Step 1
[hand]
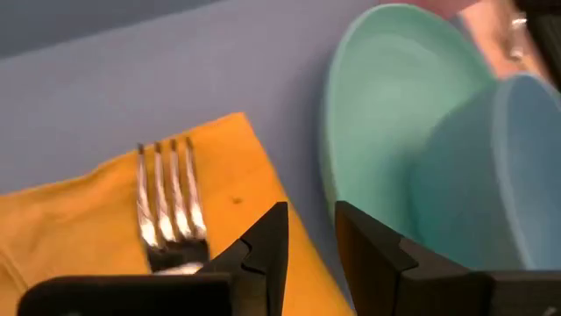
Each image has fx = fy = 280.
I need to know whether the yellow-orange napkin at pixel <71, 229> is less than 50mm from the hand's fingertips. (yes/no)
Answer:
No.
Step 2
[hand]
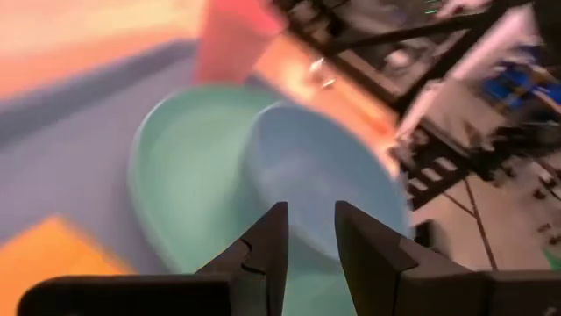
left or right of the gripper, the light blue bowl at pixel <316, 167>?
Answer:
Right.
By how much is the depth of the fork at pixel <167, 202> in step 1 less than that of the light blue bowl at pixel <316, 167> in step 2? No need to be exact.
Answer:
164mm.
